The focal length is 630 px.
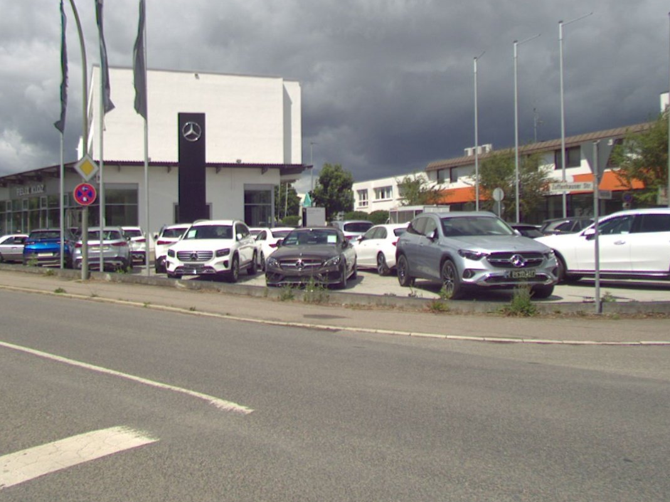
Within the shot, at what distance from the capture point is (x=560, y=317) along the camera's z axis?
422 inches

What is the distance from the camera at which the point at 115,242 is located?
1997cm

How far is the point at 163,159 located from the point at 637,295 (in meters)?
30.3

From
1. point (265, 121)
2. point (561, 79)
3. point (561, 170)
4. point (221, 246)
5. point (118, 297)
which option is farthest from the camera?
point (561, 170)

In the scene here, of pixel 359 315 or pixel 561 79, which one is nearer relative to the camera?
pixel 359 315

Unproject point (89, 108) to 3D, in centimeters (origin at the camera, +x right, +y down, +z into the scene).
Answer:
(-1729, -976, 4201)

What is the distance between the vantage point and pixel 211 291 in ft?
45.7

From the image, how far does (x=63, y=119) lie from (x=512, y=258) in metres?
15.8

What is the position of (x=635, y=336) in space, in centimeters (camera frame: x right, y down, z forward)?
(407, 112, 921)

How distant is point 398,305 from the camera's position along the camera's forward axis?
11527 millimetres

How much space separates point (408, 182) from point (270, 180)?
17.9m

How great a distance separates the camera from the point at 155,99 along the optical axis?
3710 centimetres

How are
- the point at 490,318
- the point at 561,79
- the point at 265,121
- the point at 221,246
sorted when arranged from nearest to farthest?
the point at 490,318, the point at 221,246, the point at 561,79, the point at 265,121

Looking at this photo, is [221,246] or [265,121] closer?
[221,246]

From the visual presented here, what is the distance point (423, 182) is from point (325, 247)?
49.5 metres

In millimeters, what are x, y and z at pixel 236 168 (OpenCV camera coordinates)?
(-6339, -5096, 39230)

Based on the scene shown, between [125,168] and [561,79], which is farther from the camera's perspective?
[125,168]

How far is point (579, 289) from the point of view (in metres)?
13.4

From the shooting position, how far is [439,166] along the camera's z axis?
60.3 meters

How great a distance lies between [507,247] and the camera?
11.2 m

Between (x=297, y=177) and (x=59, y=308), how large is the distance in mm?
30338

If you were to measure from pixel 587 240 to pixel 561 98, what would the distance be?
39.6ft

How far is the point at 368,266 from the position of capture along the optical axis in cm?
1884
